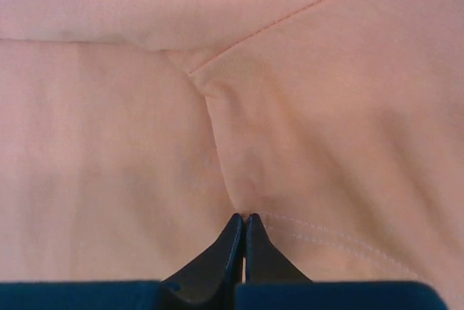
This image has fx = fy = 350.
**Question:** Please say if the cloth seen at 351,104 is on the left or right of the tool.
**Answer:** Right

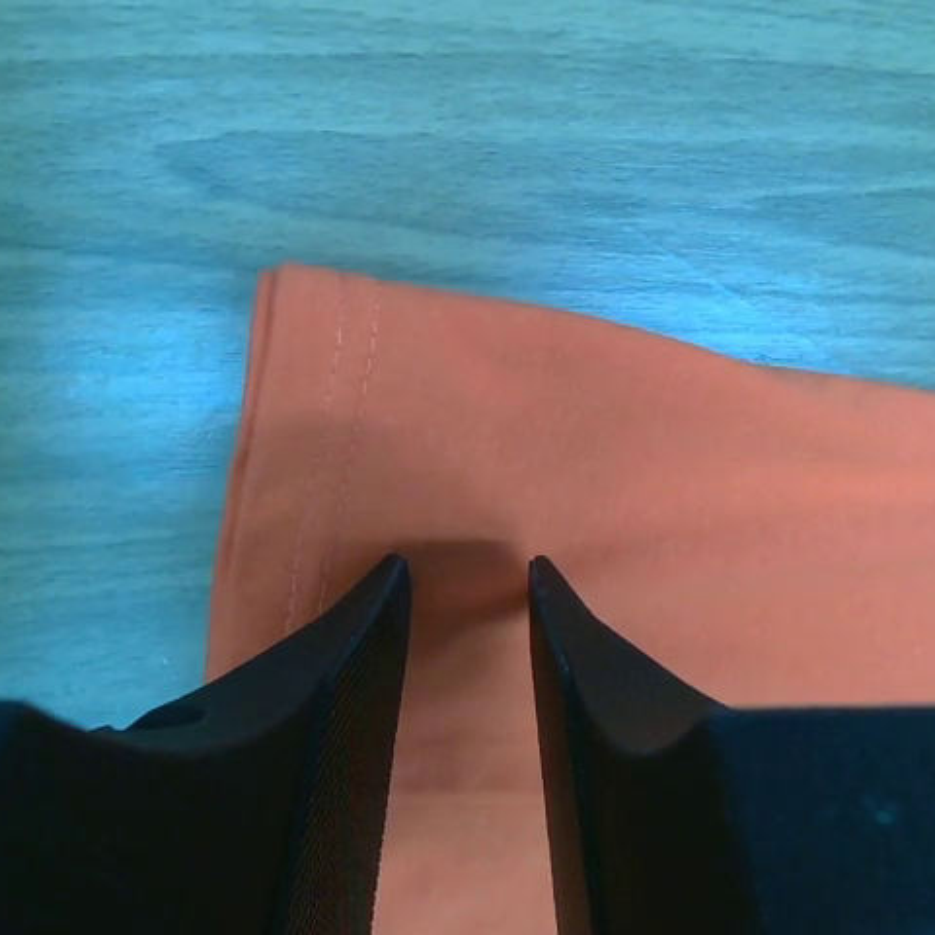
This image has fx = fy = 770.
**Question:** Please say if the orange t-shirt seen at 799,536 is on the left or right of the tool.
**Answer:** Right

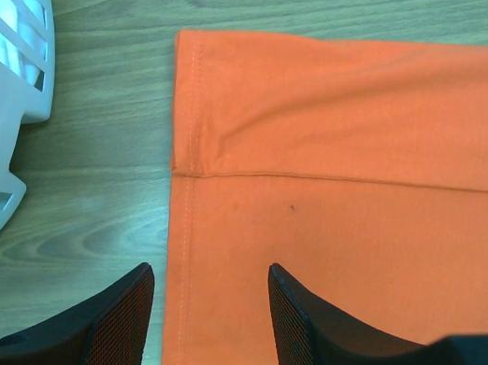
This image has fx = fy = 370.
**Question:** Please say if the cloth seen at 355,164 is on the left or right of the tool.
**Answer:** Right

